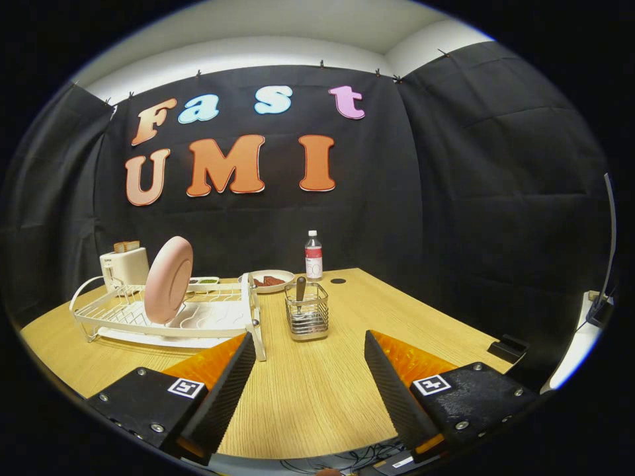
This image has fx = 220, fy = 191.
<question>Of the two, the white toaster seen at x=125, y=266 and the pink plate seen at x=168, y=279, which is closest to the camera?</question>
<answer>the pink plate</answer>
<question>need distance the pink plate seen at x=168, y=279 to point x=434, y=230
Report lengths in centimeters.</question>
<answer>100.4 cm</answer>
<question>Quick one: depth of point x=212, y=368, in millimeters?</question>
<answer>83 mm</answer>
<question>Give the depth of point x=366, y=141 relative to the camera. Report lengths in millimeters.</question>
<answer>929 mm</answer>
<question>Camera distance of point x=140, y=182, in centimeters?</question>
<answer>73.6 cm</answer>
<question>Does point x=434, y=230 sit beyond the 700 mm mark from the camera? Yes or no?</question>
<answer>yes</answer>
